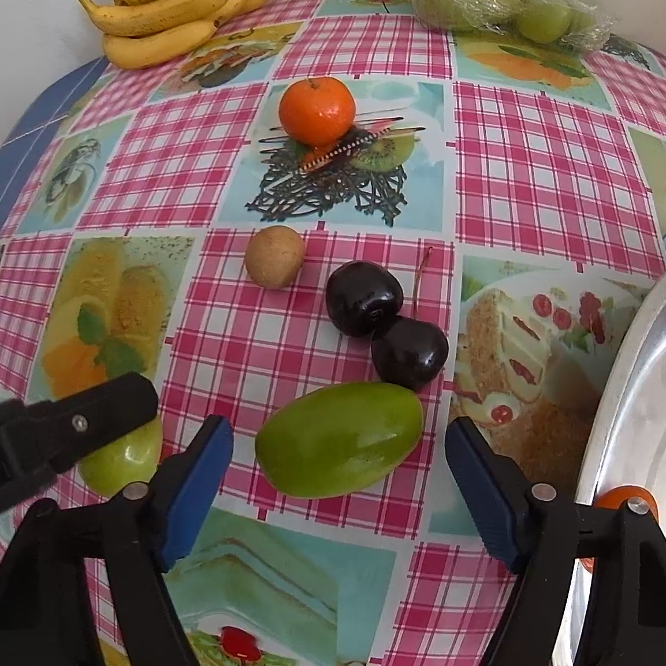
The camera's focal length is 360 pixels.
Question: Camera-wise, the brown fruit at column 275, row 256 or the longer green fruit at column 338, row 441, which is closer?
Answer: The longer green fruit

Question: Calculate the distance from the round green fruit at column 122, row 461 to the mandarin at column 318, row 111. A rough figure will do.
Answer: 18cm

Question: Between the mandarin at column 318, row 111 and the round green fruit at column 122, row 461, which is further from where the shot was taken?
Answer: The mandarin

